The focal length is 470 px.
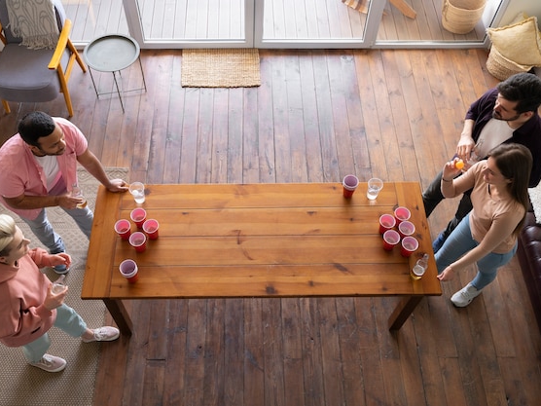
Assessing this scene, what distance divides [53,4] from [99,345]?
8.77ft

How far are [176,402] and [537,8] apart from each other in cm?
452

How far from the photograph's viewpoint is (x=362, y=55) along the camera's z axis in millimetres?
4627

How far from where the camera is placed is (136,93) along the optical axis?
14.0ft

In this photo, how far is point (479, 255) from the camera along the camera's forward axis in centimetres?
241

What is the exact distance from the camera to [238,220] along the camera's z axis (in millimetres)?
2649

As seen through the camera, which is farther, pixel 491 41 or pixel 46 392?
pixel 491 41

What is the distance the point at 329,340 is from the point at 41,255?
1.78 metres

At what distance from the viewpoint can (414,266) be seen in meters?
2.50

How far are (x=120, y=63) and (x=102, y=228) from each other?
5.97 feet

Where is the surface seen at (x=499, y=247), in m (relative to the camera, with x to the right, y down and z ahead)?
(1.19, 0.23, 2.48)

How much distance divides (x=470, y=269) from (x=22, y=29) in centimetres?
392

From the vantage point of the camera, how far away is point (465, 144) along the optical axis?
2735 mm

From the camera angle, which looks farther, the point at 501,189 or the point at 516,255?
the point at 516,255

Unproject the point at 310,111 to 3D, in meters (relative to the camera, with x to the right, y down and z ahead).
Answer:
(0.36, -0.81, 4.20)

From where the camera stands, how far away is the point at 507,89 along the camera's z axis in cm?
232

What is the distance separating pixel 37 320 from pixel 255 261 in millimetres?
1088

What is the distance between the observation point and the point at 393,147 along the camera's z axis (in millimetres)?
3984

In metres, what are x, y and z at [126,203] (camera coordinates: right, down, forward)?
(-0.83, 0.00, 2.70)

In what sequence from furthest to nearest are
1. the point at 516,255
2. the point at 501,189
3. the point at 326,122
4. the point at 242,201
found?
the point at 326,122
the point at 516,255
the point at 242,201
the point at 501,189

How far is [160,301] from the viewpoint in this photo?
3132 mm

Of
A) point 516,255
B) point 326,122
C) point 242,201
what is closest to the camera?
point 242,201

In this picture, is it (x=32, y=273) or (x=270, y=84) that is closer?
(x=32, y=273)
